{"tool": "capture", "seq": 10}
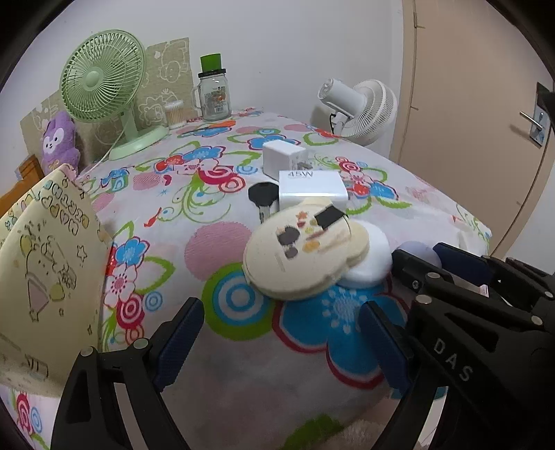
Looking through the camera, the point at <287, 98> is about 65 centimeters away.
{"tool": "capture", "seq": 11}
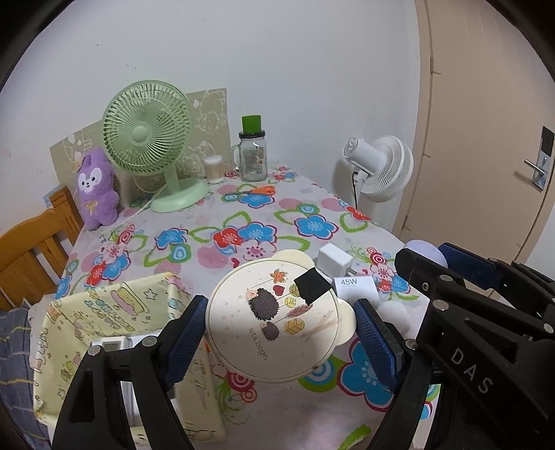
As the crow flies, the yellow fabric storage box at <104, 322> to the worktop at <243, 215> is 33 centimeters.
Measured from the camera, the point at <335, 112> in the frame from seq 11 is 71 centimeters away.
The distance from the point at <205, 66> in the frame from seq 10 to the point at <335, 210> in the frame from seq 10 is 51 centimeters.
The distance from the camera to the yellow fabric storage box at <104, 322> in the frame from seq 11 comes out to 18 centimeters.
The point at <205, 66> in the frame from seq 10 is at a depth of 36 centimeters.
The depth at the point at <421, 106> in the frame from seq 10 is 75 centimeters.
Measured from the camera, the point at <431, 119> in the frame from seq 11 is 79 centimeters away.
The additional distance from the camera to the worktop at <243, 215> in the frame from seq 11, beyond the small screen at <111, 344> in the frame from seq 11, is 27 centimeters.
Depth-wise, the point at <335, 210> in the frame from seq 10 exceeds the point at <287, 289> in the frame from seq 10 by 3 centimeters.
